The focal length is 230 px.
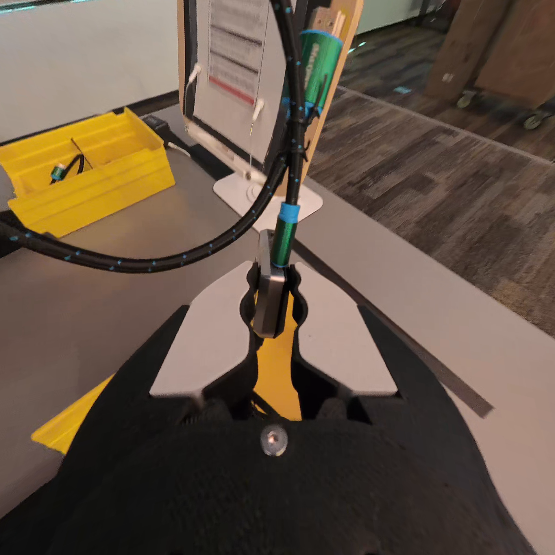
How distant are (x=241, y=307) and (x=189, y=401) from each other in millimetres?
39

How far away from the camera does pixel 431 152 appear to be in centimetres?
188.3

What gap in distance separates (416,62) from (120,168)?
425.7 centimetres

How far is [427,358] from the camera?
333 mm

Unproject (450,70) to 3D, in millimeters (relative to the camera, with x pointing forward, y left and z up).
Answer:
(2232, -1655, 1988)

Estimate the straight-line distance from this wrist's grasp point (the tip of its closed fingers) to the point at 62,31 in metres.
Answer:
3.114

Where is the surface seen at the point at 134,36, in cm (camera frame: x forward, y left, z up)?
(212.8, 130.9, 219.9)

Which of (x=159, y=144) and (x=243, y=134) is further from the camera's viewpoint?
(x=159, y=144)

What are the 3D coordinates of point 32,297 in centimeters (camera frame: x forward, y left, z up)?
(40.3, 42.4, -3.4)

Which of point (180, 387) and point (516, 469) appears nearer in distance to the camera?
point (180, 387)

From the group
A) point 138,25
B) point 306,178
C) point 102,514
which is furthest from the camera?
point 138,25

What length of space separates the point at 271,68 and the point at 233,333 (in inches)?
13.07

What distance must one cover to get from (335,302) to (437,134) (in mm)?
2689

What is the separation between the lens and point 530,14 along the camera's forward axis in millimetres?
1651

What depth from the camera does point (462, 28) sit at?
2.033 m

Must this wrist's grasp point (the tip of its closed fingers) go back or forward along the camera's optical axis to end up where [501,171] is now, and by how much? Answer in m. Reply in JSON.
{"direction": "forward", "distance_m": 1.570}

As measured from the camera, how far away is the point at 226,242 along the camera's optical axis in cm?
11.5

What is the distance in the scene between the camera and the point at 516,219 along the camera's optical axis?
4.744 ft

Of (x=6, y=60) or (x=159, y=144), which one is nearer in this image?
(x=159, y=144)

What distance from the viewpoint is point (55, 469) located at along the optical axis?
0.902 feet

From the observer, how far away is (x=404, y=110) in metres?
2.301

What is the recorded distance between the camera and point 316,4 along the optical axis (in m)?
0.219

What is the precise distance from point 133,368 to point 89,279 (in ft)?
1.505

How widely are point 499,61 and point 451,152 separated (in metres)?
0.823

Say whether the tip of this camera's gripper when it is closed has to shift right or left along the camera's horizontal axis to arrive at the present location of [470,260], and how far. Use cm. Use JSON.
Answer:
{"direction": "right", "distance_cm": 106.4}

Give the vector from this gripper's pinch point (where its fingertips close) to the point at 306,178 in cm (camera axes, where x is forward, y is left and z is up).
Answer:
(41.6, -7.2, 23.1)

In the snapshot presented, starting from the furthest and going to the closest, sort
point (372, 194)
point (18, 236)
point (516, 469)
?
point (372, 194), point (516, 469), point (18, 236)
